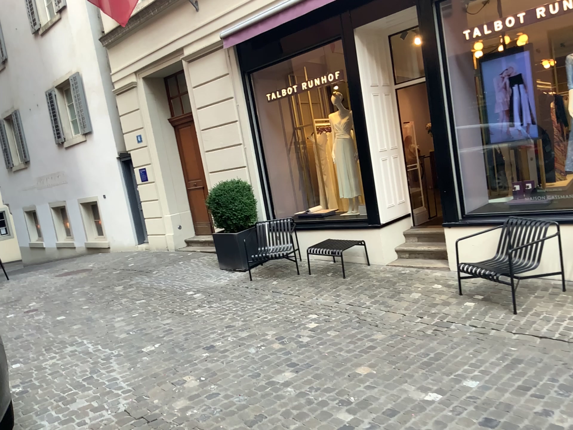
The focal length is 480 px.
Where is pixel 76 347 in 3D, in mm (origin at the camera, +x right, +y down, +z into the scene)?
(-2072, 1331, 4793)

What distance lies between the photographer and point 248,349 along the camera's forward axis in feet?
13.9

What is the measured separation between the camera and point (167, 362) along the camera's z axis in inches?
162

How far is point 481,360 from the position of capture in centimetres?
356

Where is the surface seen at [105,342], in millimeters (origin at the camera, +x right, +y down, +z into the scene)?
(-1802, 1302, 4855)

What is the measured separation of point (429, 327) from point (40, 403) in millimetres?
3265

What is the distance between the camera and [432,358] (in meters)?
3.67

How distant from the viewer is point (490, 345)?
3.83m

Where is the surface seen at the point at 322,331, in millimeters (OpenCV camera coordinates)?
(387, 1102, 4504)

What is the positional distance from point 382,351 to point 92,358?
265 centimetres

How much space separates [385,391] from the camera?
126 inches

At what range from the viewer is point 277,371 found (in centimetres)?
369

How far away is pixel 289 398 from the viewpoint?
3230mm

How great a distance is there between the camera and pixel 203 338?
4.66 metres
